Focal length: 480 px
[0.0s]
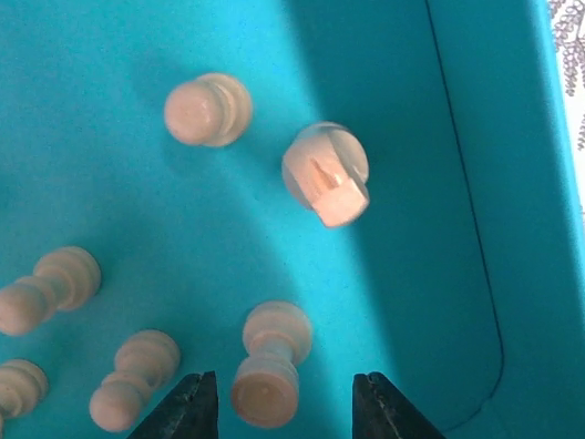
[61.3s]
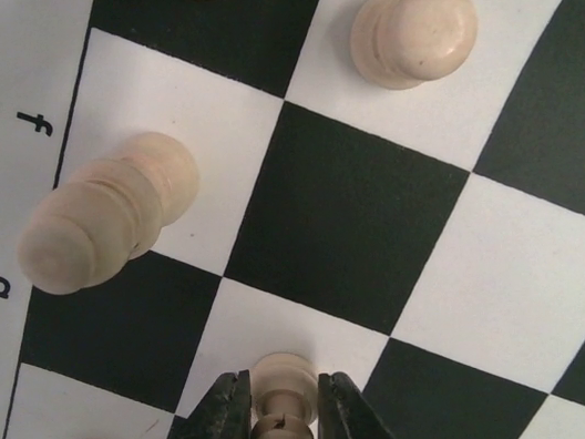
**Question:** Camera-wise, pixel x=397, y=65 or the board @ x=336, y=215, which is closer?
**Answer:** Pixel x=397, y=65.

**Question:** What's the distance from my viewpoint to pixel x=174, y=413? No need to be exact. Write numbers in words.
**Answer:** Eleven centimetres.

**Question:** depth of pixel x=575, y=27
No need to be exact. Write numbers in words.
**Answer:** Eight centimetres.

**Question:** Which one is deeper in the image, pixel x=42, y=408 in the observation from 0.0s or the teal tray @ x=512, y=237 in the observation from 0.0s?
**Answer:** Pixel x=42, y=408 in the observation from 0.0s.

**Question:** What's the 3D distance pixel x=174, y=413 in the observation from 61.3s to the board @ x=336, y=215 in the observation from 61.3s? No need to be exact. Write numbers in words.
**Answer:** Six centimetres.

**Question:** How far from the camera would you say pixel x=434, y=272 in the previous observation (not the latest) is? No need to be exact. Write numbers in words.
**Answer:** Twelve centimetres.

